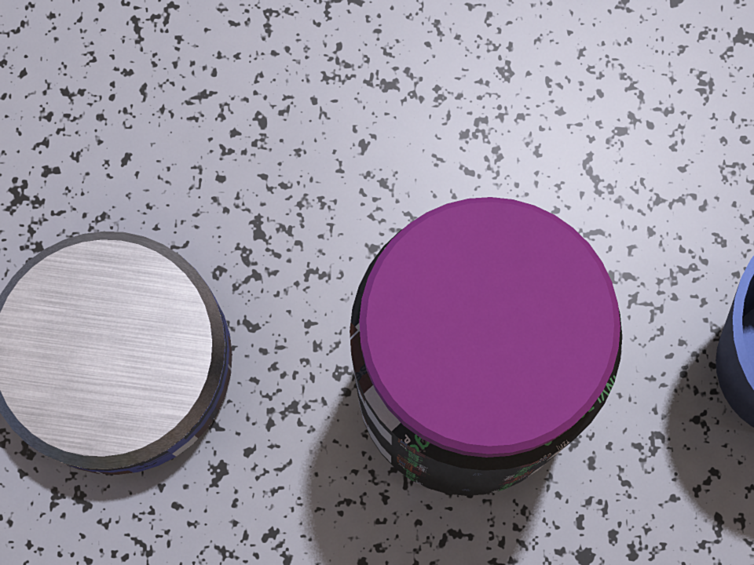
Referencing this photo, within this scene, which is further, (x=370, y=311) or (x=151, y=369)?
(x=151, y=369)

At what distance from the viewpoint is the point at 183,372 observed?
1.804 ft

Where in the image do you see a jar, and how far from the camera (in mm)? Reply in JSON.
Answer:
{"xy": [482, 344], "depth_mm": 440}

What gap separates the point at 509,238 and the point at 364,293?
44 millimetres

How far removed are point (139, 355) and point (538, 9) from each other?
206mm

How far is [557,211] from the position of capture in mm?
596

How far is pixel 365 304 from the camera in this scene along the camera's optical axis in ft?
1.453

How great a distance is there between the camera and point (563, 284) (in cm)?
44.3

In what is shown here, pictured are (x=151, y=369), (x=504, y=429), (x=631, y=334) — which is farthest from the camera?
(x=631, y=334)

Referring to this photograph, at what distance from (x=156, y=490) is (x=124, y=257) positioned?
0.087 metres

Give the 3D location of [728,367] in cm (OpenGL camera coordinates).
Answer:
(12.0, -2.9, -53.6)

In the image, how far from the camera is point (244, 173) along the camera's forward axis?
60.0cm

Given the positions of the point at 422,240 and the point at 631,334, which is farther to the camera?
the point at 631,334

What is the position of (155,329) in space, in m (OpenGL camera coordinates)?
(-0.078, -0.017, -0.553)

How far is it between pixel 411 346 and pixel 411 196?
166 mm

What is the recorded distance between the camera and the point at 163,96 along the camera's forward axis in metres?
0.606

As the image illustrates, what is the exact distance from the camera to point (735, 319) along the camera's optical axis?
50.1cm

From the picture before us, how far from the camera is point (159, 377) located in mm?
550
